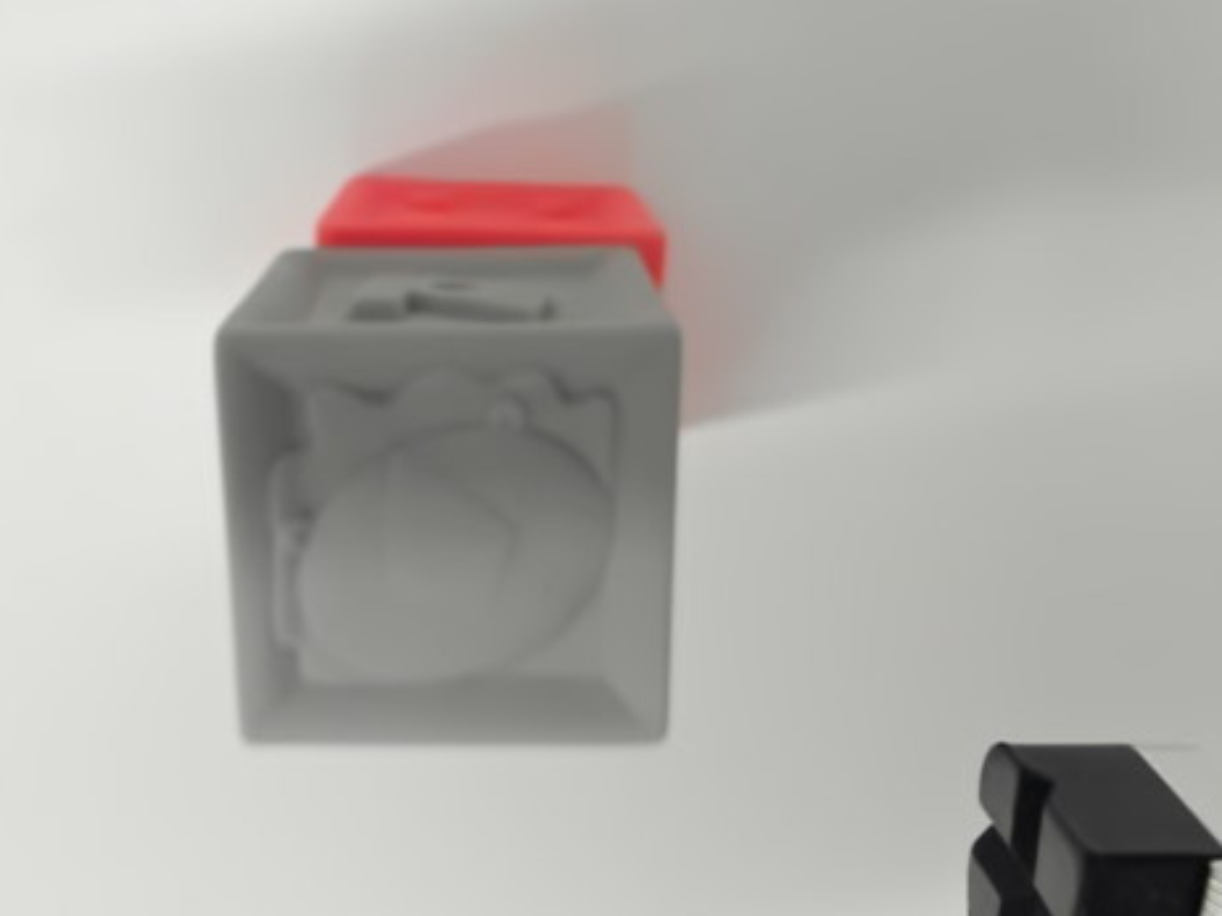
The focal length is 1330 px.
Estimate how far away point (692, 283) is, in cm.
26.2
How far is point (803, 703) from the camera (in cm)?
28.8
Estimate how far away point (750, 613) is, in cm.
28.2
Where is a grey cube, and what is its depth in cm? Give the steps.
Location: (450, 415)
Endpoints: (228, 494), (674, 494)
Apparent span = 674 - 228 = 446 px
True span ≈ 5.4 cm
Depth = focal length * true span / apparent span = 1330 * 5.4 / 446 = 16.1 cm
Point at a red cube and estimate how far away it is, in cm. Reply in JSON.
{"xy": [376, 209], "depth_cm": 23.0}
